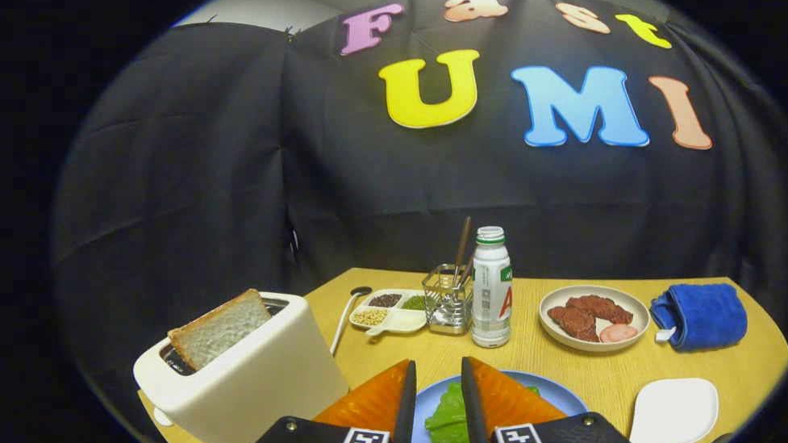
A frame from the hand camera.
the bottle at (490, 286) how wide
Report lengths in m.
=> 0.054 metres
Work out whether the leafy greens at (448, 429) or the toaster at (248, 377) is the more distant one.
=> The leafy greens
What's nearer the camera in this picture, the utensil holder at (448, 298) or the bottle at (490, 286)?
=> The bottle
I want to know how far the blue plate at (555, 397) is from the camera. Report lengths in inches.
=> 9.3 inches
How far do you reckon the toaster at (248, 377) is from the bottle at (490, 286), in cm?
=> 30.3 centimetres
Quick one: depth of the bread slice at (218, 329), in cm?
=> 15.4 centimetres
